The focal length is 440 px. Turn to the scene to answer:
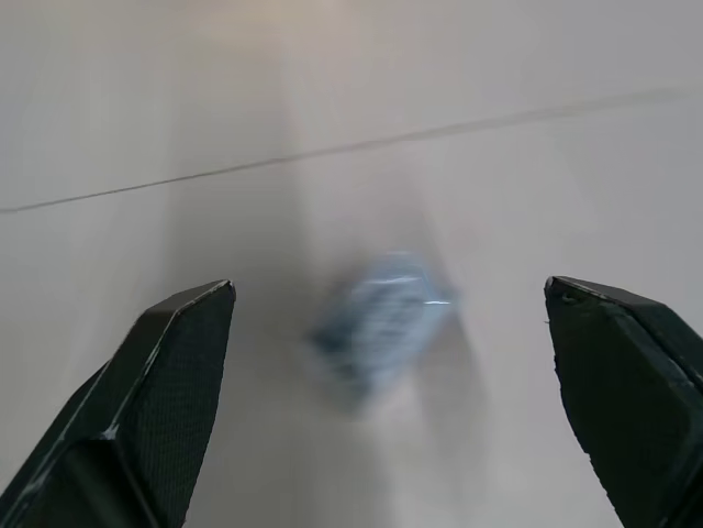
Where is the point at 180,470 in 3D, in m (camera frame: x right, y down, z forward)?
(-0.027, 0.033, 0.069)

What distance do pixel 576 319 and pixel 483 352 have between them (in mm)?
71

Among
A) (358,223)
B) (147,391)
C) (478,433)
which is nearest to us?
(147,391)

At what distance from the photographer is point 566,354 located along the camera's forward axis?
8.7 cm

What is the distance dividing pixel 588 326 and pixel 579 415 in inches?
0.68

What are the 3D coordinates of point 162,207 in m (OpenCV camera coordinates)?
(-0.084, -0.024, 0.197)

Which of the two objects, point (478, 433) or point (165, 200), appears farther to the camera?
point (165, 200)

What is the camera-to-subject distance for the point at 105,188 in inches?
7.92

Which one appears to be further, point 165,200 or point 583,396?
point 165,200

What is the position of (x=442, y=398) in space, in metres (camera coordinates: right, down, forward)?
(0.033, 0.047, 0.148)

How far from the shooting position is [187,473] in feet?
0.23

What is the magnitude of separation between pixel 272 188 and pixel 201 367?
136 millimetres

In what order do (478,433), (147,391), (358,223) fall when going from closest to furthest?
(147,391) < (478,433) < (358,223)

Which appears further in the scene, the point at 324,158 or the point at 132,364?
the point at 324,158

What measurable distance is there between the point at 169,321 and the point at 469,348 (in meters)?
0.11

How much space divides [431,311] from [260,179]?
102 mm

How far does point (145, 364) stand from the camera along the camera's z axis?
2.47 inches

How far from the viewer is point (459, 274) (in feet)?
0.55

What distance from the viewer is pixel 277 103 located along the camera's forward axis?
0.762 feet

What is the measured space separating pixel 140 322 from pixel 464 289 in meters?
0.12

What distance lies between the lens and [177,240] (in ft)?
0.61

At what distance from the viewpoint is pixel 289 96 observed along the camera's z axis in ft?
0.77

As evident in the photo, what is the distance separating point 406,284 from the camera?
0.552ft
